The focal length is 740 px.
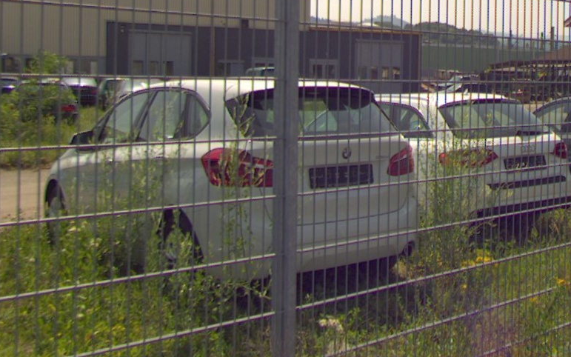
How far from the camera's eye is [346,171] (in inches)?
198

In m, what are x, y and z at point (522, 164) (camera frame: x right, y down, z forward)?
(2.17, -0.10, 6.54)

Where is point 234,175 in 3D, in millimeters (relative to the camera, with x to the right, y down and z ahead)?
(-290, -27, 4495)

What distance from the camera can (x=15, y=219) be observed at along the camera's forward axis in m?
9.01

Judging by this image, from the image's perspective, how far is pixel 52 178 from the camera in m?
7.54

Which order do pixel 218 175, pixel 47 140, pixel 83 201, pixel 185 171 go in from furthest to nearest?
1. pixel 83 201
2. pixel 185 171
3. pixel 218 175
4. pixel 47 140

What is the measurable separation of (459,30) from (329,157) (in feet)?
6.43

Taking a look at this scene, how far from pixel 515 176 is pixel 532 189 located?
0.19 m

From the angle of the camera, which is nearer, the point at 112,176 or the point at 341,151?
the point at 341,151

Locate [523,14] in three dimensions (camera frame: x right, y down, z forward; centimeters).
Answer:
(110, -72, 323)

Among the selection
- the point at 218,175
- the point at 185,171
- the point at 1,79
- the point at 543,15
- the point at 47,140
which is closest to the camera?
the point at 1,79

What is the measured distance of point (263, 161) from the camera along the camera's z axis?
4676mm

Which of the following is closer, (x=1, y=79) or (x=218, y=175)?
(x=1, y=79)

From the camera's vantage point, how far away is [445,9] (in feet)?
9.78

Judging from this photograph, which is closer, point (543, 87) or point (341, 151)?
point (543, 87)

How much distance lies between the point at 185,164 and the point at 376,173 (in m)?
1.30

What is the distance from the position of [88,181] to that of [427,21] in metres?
3.44

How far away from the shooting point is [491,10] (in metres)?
3.16

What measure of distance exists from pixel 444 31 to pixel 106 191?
300 centimetres

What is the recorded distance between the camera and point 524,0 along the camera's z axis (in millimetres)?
3220

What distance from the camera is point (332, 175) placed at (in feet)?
16.2

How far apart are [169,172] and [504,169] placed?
2951 mm

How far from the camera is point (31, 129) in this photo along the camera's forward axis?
220 cm
